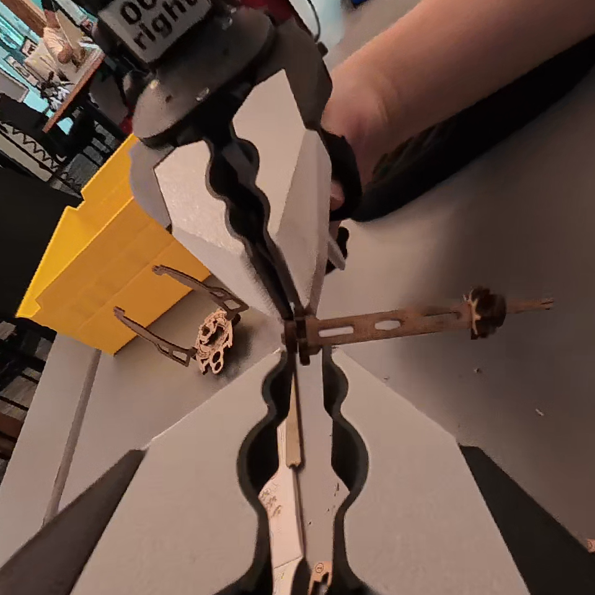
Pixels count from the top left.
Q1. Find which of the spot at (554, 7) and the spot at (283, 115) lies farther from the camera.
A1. spot at (554, 7)

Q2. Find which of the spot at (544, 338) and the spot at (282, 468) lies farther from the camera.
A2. spot at (282, 468)

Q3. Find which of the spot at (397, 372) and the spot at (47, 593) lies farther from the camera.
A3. spot at (397, 372)

